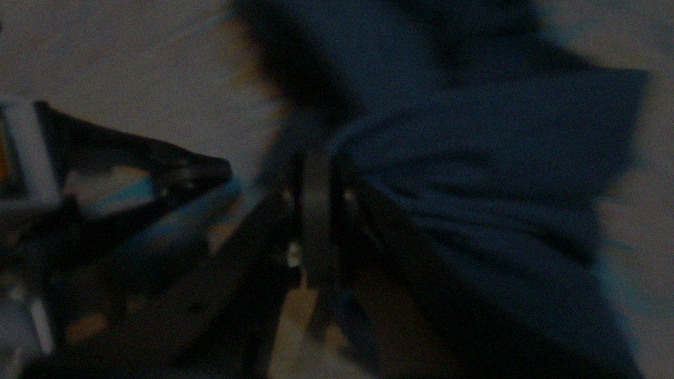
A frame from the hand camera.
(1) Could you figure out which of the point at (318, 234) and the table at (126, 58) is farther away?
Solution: table at (126, 58)
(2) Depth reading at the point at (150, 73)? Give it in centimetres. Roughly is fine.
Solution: 23
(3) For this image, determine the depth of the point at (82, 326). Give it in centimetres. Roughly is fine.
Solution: 17
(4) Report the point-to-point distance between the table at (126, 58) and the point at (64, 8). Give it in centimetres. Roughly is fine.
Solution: 7
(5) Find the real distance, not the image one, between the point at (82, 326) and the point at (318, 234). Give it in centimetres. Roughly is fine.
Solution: 17
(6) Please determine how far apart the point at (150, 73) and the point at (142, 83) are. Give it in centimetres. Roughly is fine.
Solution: 1
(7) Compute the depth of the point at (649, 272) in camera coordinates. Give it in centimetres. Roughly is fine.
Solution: 22
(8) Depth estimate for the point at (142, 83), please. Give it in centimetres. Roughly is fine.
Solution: 22
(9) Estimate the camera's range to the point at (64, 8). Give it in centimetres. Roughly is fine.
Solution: 23
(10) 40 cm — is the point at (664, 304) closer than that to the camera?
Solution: yep
